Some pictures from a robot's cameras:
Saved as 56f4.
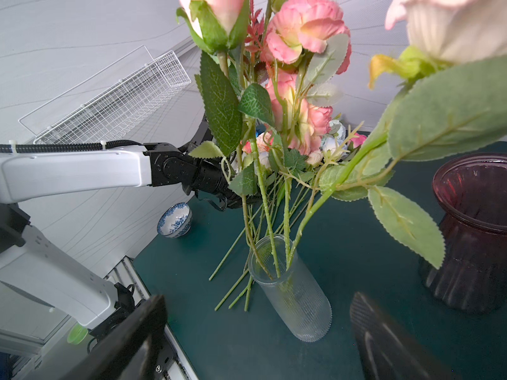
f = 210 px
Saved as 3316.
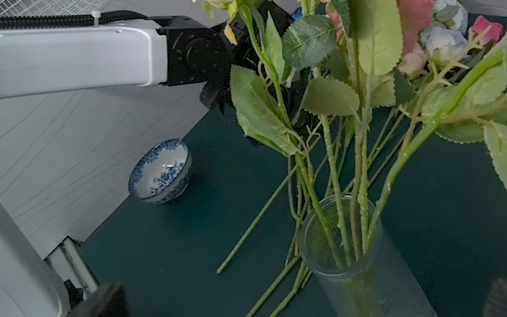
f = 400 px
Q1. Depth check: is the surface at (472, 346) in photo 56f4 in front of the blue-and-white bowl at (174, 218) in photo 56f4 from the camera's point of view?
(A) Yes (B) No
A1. (A) Yes

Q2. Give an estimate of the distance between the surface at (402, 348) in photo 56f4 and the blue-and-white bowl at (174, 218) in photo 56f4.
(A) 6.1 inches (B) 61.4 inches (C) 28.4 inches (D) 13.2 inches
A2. (C) 28.4 inches

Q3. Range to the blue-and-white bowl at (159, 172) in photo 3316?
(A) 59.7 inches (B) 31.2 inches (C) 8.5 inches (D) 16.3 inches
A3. (B) 31.2 inches

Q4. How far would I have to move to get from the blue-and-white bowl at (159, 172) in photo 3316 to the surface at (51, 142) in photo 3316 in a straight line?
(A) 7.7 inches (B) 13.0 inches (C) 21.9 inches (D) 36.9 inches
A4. (A) 7.7 inches

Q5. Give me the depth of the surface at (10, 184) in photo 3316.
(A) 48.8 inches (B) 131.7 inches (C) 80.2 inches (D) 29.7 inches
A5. (D) 29.7 inches

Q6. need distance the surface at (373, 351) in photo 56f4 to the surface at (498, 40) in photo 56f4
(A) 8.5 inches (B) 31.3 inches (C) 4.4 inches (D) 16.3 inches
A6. (C) 4.4 inches

